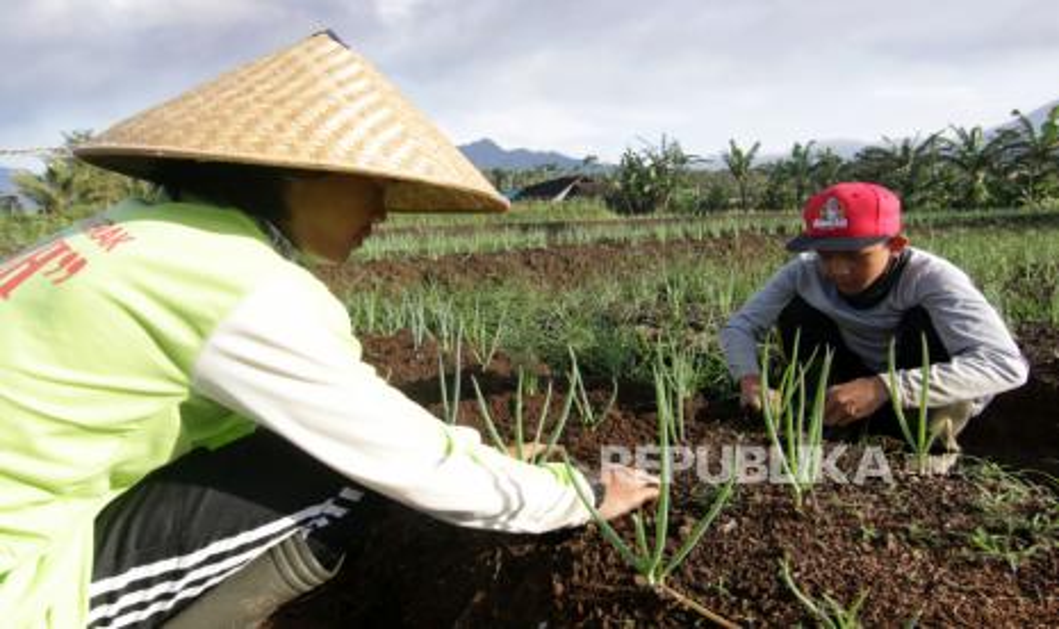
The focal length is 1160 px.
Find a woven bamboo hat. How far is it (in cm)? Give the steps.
Position in the image: (304, 128)
Endpoints: (80, 146), (504, 201)
Size in pixels = √((504 − 80)² + (201 − 146)²) = 428 px
True size ≈ 46.0 cm
Depth = focal length × true size / size in pixels = 1160 × 46.0 / 428 = 124.7 cm
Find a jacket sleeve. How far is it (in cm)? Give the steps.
Position in the image: (367, 415)
Endpoints: (217, 329), (572, 525)
Size in pixels = √((572 − 217)² + (525 − 329)²) = 406 px
True size ≈ 40.4 cm
Depth = focal length × true size / size in pixels = 1160 × 40.4 / 406 = 115.4 cm
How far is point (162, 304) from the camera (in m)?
1.111
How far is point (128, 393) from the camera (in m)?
1.136
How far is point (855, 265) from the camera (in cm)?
177.0
